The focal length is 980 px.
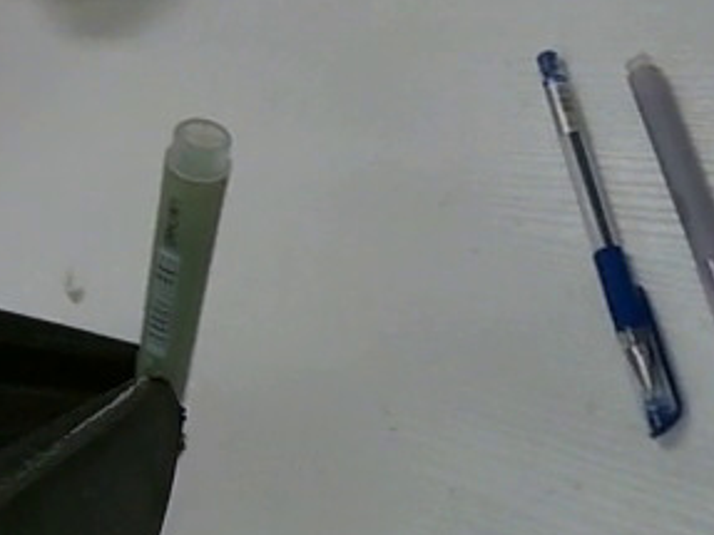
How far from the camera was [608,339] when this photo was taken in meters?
0.322

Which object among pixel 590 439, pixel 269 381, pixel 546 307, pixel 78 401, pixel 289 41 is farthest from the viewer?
pixel 289 41

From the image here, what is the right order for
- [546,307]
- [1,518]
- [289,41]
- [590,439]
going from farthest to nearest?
[289,41] > [546,307] > [590,439] > [1,518]

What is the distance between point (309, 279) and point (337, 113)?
0.074 m

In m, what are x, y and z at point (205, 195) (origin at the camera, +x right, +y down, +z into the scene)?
(-0.026, -0.013, 0.175)

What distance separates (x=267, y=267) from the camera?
428 millimetres

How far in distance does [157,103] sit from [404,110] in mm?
159

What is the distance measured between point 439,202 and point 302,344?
0.082 m

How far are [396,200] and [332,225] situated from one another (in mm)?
34

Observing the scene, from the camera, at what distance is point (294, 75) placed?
448 mm

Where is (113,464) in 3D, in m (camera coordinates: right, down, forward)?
(-0.031, 0.025, 0.128)

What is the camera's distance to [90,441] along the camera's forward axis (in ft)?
0.395

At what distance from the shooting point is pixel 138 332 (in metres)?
0.471

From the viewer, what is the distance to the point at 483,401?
346 mm

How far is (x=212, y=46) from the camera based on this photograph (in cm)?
49.0

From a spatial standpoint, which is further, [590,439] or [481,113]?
[481,113]

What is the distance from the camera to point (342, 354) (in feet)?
1.281

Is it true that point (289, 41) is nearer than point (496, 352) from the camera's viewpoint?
No

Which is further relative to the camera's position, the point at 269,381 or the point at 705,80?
the point at 269,381

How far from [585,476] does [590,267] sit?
71mm

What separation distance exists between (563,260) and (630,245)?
0.083ft

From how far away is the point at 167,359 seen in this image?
204 millimetres

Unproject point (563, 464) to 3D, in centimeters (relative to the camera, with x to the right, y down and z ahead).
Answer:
(6.9, 6.5, 32.1)
